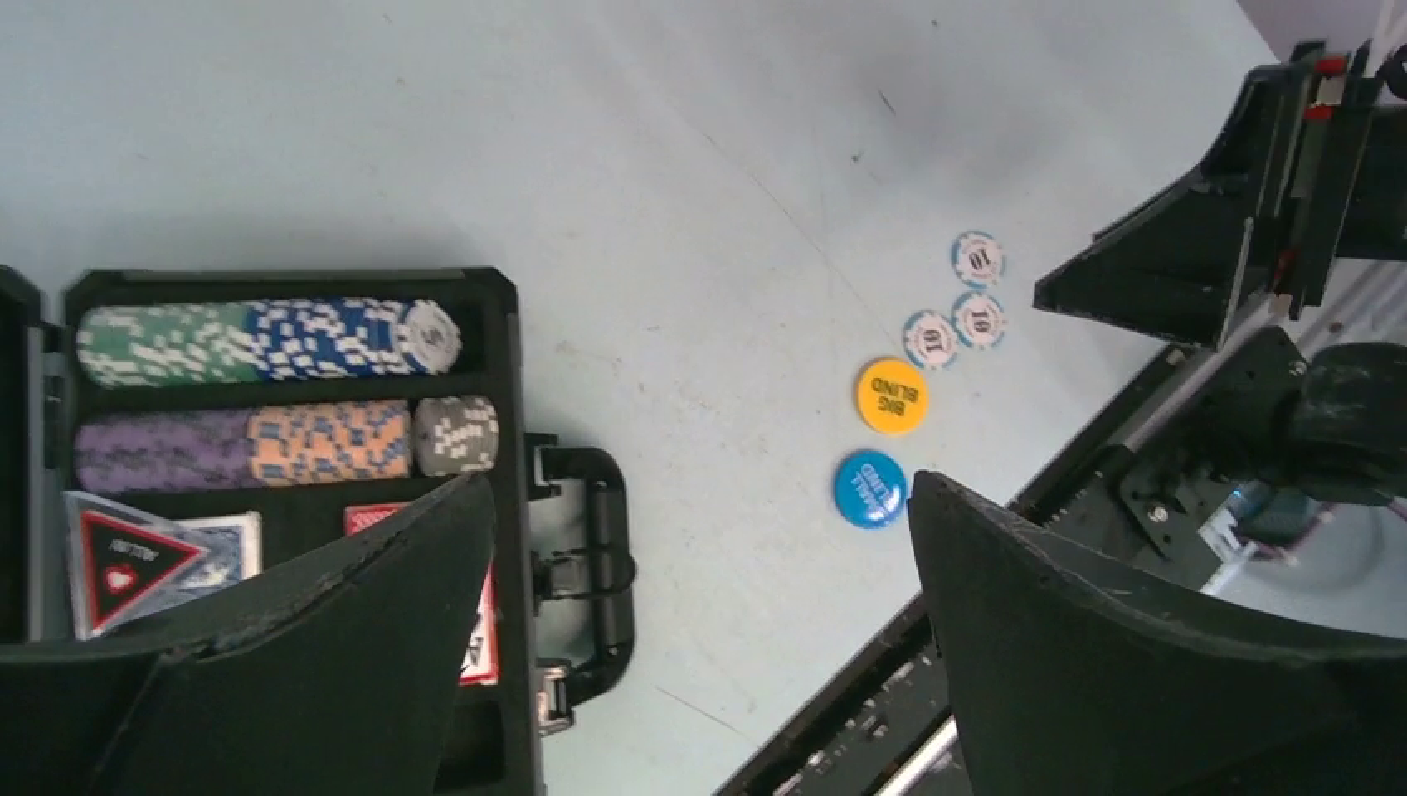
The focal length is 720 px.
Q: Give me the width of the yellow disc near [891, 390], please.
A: ~0.05 meters.
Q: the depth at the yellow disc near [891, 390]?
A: ~0.47 meters.
